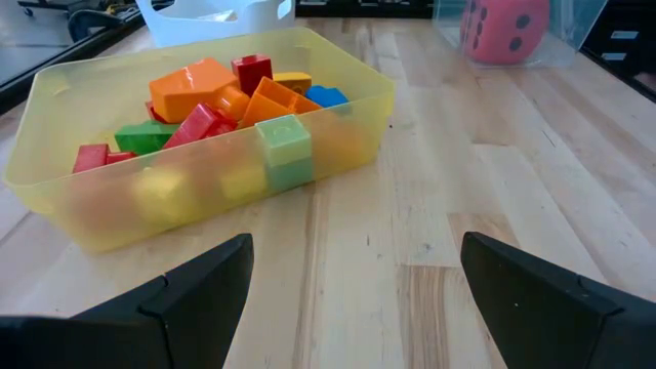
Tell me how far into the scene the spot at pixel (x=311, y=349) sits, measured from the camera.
That's 174 millimetres.
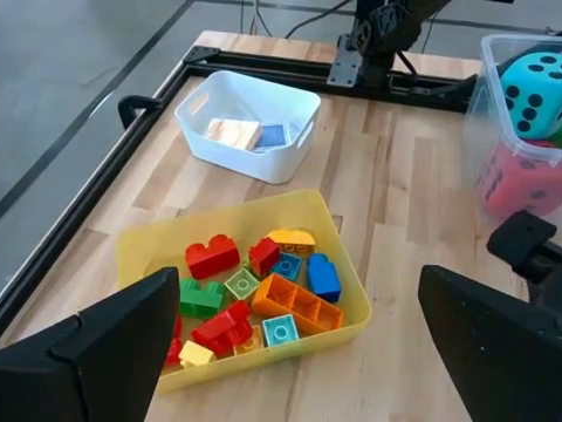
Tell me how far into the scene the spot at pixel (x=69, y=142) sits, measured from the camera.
That's 2014 millimetres.
